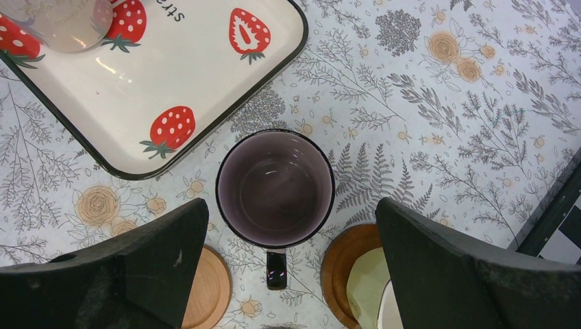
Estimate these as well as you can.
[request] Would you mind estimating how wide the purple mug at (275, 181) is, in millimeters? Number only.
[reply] 86
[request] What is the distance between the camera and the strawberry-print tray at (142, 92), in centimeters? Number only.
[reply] 31.3
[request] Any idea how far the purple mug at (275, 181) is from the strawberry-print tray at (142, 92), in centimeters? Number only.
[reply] 17.1
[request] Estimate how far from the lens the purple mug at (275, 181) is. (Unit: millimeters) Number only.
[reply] 306
